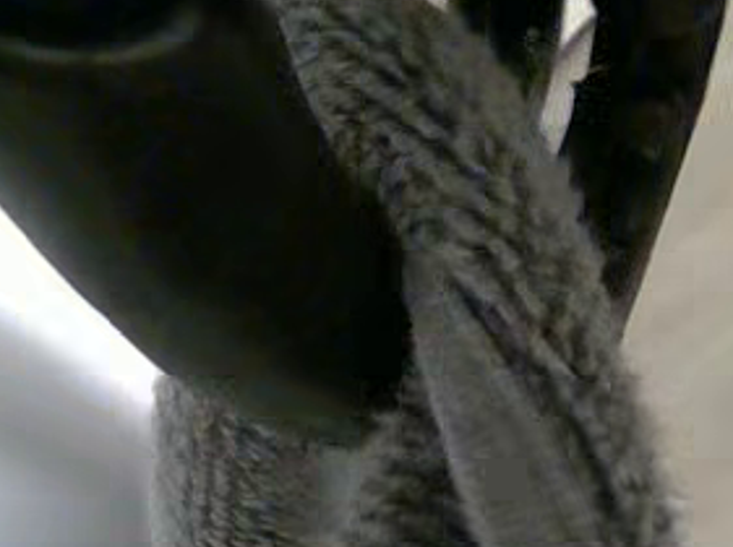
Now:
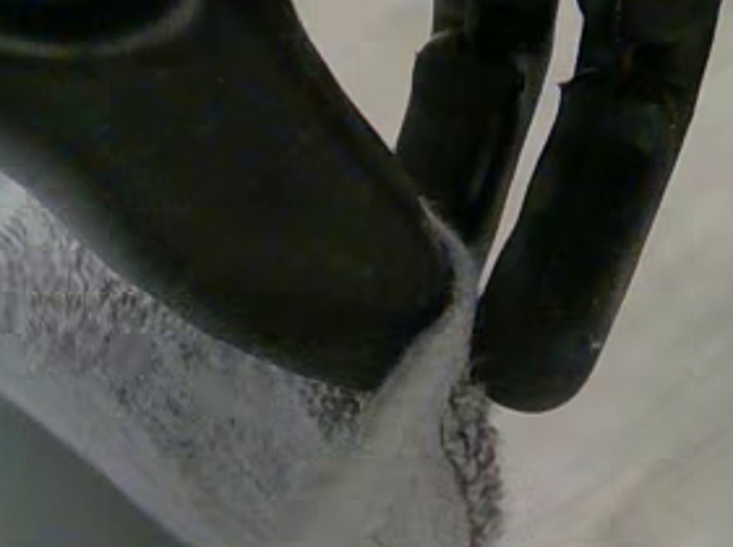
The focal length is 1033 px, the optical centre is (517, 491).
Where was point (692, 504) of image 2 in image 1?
out of view
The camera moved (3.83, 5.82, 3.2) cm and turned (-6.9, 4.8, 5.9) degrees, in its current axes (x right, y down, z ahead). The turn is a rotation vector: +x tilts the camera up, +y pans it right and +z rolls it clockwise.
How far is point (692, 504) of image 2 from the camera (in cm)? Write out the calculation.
Match in image 1: out of view, so can't triangulate
Depth ~ 63.1 cm
